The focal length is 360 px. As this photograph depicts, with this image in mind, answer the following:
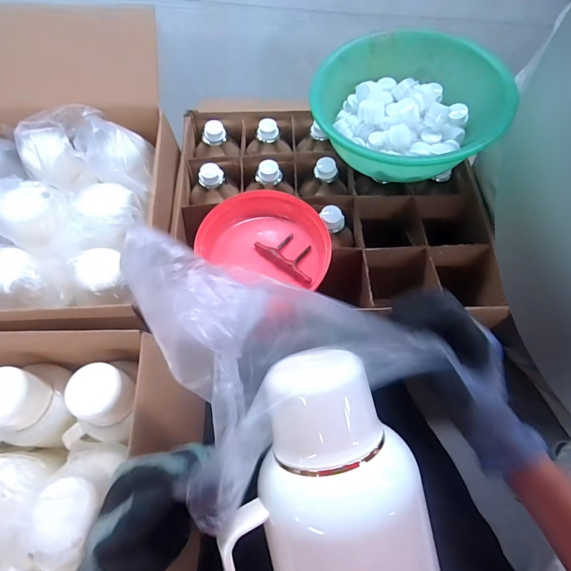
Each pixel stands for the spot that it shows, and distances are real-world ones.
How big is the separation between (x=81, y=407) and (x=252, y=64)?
1.43 m

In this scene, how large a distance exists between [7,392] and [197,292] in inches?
17.49

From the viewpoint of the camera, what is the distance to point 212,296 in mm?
253

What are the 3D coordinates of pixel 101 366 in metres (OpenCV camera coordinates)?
(-0.272, 0.119, 0.526)

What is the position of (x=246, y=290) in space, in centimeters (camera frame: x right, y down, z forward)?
(-2.9, 0.4, 26.8)

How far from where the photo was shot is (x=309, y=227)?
64.7cm

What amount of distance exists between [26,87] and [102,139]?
0.67 meters

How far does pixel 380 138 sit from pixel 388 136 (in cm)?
2.4

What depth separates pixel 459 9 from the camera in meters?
1.33

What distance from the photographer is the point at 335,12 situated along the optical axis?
4.857ft

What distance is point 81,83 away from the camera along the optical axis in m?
1.11

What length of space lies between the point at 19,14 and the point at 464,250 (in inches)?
50.13

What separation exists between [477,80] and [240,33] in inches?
45.68

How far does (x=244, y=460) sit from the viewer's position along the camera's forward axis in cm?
26.1

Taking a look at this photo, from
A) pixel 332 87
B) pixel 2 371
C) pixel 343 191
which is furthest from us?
pixel 343 191

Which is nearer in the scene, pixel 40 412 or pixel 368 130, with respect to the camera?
pixel 40 412

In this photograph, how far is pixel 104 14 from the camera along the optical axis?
106.3cm

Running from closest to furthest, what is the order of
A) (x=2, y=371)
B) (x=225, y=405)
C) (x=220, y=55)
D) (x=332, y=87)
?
(x=225, y=405)
(x=2, y=371)
(x=332, y=87)
(x=220, y=55)

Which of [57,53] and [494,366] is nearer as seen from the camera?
[494,366]

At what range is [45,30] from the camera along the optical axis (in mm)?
1003

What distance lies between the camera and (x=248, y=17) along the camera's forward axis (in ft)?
4.83

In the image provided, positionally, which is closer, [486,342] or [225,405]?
[225,405]

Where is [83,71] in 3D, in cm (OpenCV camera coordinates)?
(-62.6, -66.2, 110.1)
